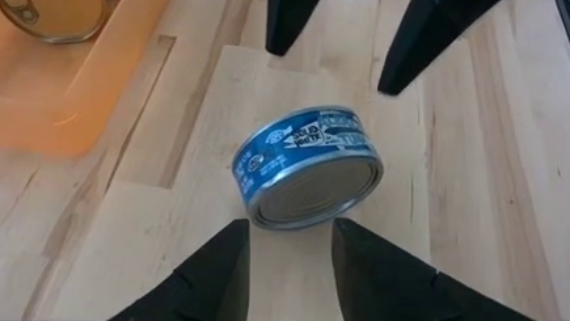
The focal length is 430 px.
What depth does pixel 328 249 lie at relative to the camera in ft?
0.90

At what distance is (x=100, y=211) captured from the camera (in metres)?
0.28

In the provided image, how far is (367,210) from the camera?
29.5cm

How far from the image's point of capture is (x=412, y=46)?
159mm

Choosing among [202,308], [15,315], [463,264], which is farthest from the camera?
[463,264]

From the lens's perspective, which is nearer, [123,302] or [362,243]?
[362,243]

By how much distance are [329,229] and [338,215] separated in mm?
12

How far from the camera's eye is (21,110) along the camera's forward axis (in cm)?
24.9

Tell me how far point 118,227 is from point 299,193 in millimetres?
125

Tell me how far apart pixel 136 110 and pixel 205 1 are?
5.88 inches

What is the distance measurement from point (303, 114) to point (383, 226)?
0.352ft

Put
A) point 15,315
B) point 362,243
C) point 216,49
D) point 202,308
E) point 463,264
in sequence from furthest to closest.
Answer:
1. point 216,49
2. point 463,264
3. point 15,315
4. point 362,243
5. point 202,308

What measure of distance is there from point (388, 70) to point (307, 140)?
2.55 inches

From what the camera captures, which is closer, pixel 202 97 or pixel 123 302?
pixel 123 302

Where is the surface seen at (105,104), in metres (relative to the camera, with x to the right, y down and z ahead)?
(-0.134, -0.042, 0.306)

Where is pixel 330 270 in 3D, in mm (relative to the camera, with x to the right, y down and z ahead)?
(28, 69, 268)

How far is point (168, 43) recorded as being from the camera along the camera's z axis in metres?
0.37

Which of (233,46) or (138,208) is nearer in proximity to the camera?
(138,208)

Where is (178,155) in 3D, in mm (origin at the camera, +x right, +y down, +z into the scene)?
(-78, -4, 307)

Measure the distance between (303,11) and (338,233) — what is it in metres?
0.15

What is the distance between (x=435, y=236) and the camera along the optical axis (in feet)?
0.94

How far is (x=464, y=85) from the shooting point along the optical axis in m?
0.37

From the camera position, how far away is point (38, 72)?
342 millimetres
